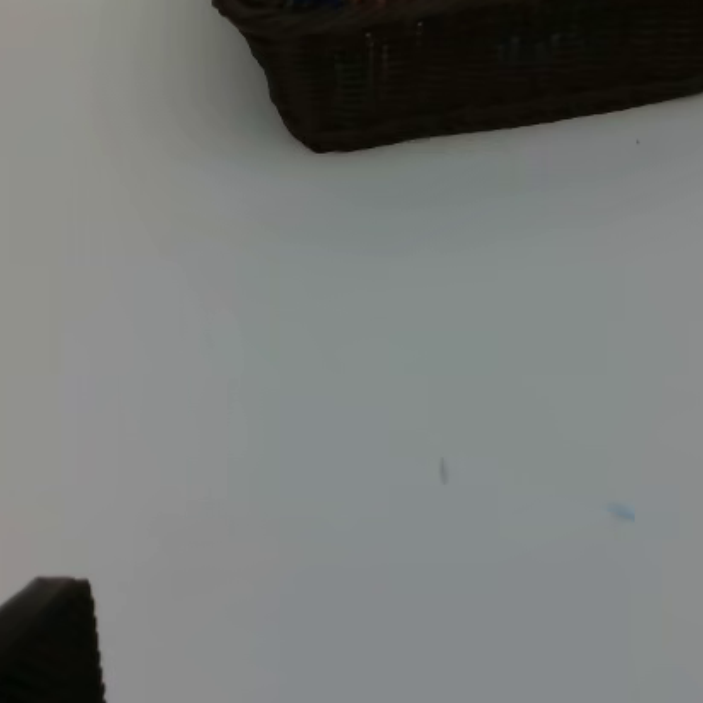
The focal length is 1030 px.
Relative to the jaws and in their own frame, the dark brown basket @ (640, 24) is 11 cm right, 3 cm up and 38 cm forward.
